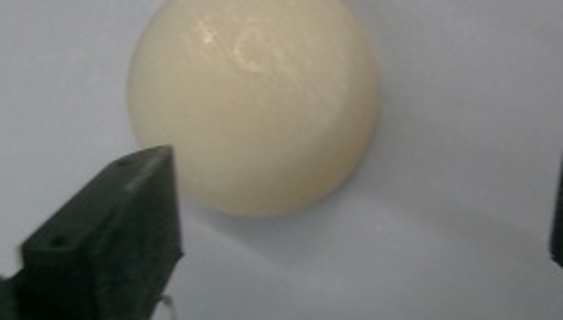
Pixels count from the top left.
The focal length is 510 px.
The point at 195,103 vs the point at 214,272, which is nearer the lens?
(1) the point at 214,272
(2) the point at 195,103
2
Which is at less depth: the point at 70,3 or the point at 399,38?
(1) the point at 70,3
(2) the point at 399,38
2
What's the z-distance of the point at 538,70 from the camera?
(1) 10.5 inches
(2) 5.2 inches
2
How far into the scene is the point at 404,182, counting from the camera?
(1) 5.5 inches
(2) 2.7 inches
(3) 1.3 inches
1
From this vantage point, how far off is the point at 332,256?
(1) 5.6 inches
(2) 11.2 inches
(3) 22.3 inches
1
Q: distance between the point at 195,103 and the point at 70,3?
(1) 8.2 inches
(2) 3.7 inches
(3) 5.5 inches
2
